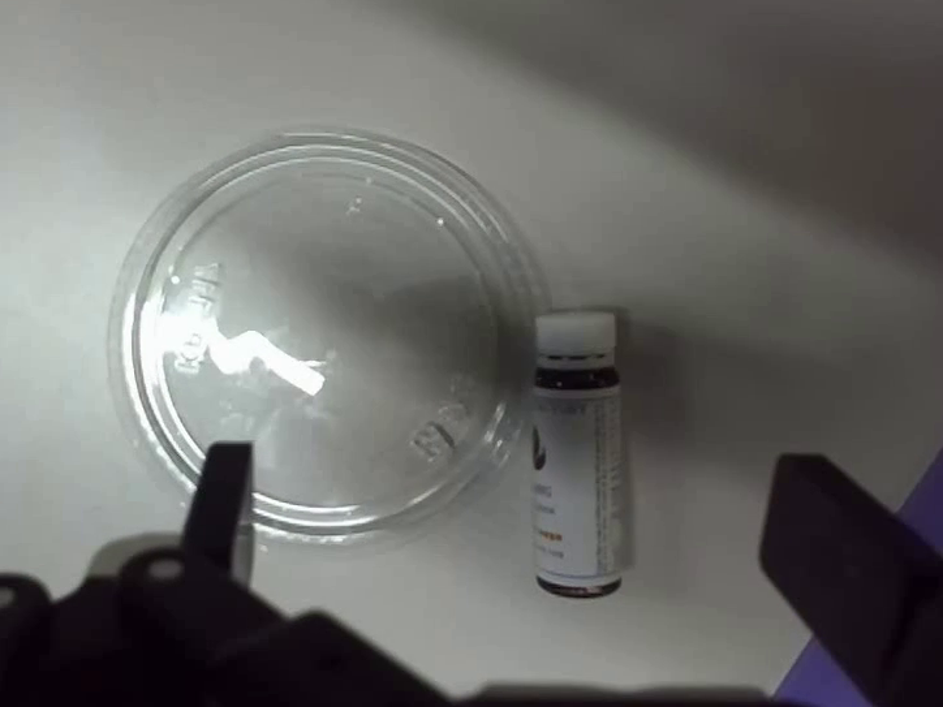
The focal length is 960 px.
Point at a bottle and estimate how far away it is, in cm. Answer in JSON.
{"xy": [576, 379], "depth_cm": 26.9}
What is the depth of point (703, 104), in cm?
26.5
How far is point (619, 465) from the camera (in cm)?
27.4
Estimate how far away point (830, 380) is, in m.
0.275
